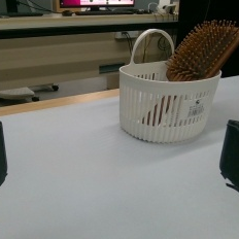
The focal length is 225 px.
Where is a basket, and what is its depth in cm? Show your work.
Pixel: (158, 116)
Edges: (120, 68), (208, 117)
Size in pixels = sqrt((208 - 120)**2 + (117 - 68)**2) = 101 px
Actual size ~ 15.7 cm
Depth = focal length * actual size / size in pixels = 225 * 15.7 / 101 = 35.0 cm
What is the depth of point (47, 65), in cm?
147.1
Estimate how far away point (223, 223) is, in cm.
21.7
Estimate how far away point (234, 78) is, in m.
0.628
